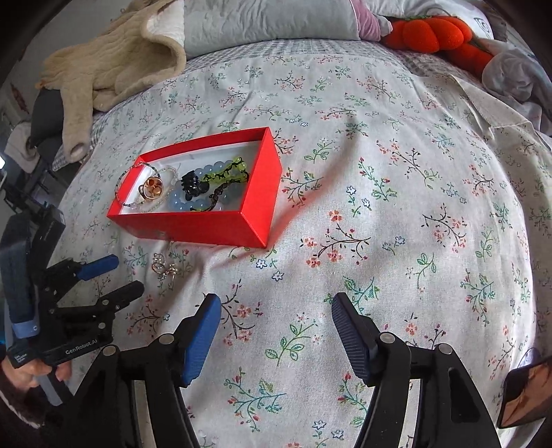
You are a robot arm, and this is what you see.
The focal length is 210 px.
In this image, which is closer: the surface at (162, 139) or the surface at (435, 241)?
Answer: surface at (435, 241)
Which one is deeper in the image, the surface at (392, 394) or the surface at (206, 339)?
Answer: surface at (206, 339)
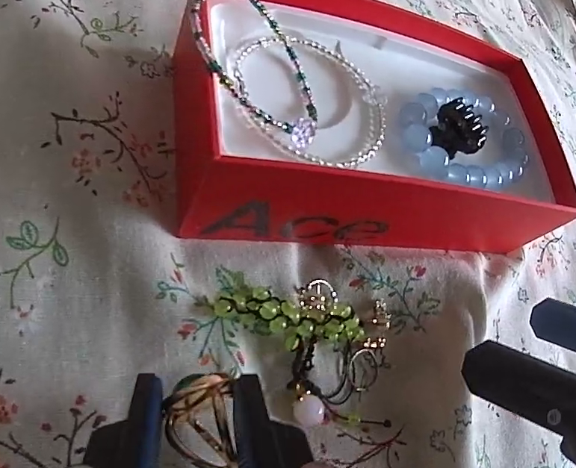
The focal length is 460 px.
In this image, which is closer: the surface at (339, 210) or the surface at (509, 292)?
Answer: surface at (339, 210)
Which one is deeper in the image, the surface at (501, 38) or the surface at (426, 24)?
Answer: surface at (501, 38)
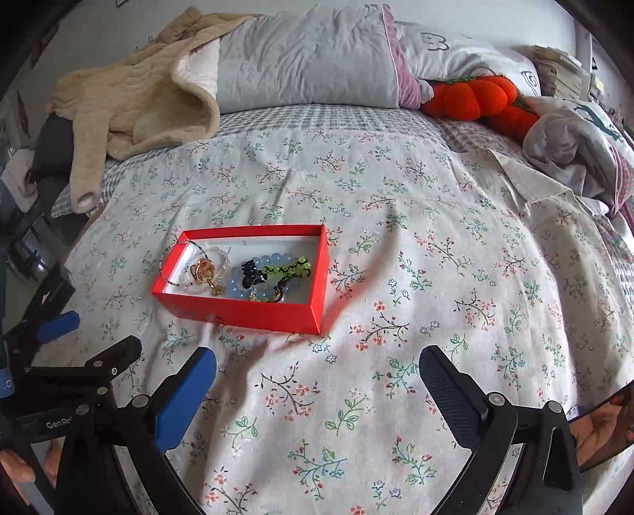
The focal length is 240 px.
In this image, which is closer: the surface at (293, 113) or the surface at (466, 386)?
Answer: surface at (466, 386)
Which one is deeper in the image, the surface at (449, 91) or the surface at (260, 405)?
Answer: surface at (449, 91)
